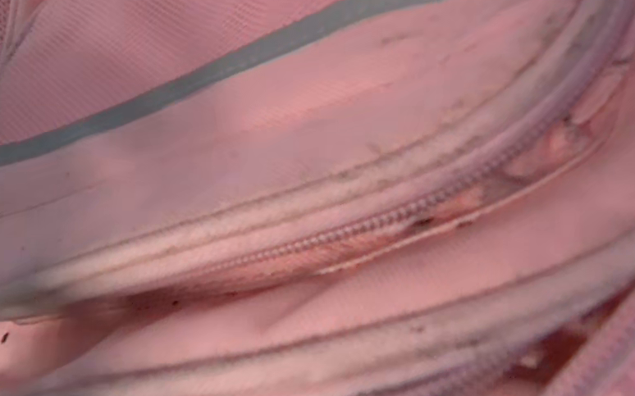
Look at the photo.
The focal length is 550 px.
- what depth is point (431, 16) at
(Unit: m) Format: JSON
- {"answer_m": 0.11}
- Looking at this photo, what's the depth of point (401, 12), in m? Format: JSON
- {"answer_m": 0.11}
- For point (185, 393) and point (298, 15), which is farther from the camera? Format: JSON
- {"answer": "point (298, 15)"}
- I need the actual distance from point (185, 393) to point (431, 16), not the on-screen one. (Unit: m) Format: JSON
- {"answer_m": 0.08}
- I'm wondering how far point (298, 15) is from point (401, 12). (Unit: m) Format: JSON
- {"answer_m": 0.03}
